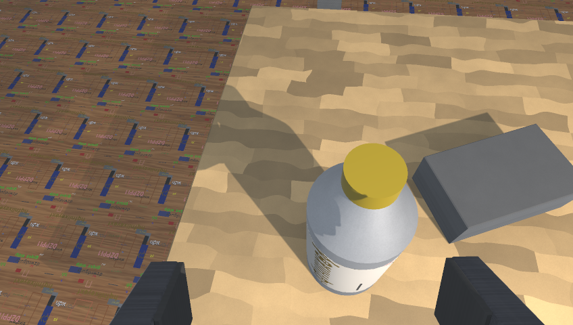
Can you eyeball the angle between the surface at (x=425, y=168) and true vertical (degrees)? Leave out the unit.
0
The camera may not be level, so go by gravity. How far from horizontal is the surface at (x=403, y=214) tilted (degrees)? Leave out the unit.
57
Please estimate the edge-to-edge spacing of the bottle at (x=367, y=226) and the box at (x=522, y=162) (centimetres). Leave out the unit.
5.7
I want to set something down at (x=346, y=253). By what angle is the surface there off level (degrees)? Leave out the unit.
57
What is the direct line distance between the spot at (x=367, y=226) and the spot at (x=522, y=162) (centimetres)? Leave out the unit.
19.5
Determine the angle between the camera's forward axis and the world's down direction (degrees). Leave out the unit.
31
